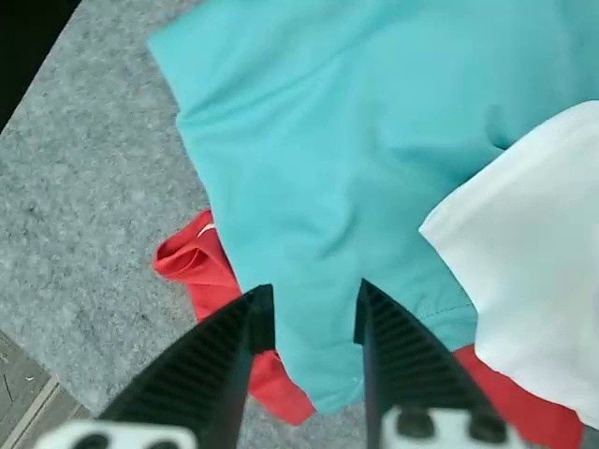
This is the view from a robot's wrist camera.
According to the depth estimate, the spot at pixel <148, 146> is 28 centimeters from the camera.
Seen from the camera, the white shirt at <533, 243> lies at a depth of 20 centimeters.
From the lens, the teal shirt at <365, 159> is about 22 centimeters away.
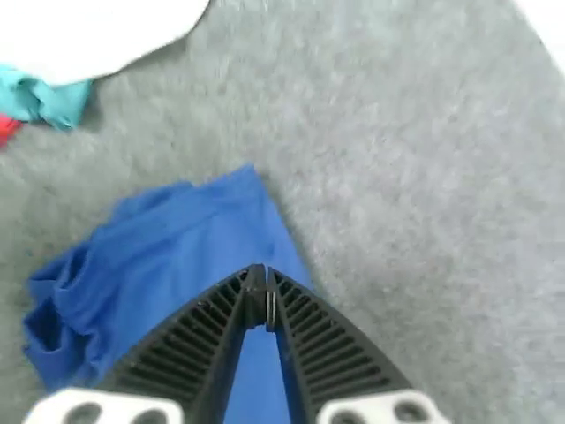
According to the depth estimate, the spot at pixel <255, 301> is 12 centimeters from the camera.
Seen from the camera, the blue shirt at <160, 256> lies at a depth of 22 centimeters.
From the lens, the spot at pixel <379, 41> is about 27 centimeters away.
